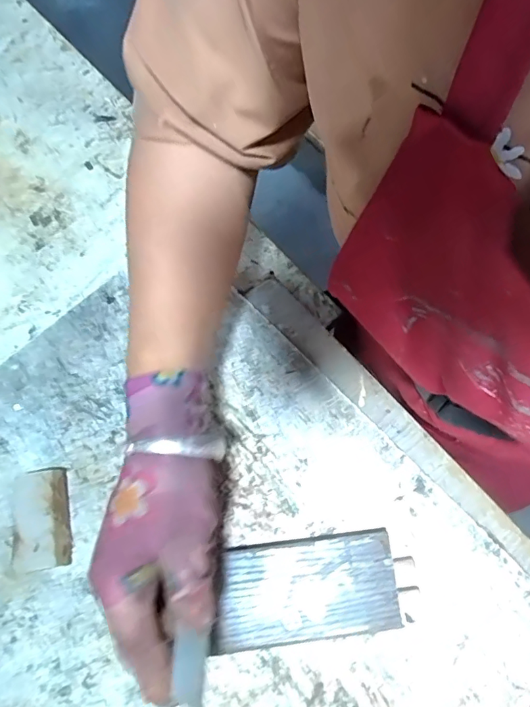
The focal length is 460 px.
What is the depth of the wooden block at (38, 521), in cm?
34.0
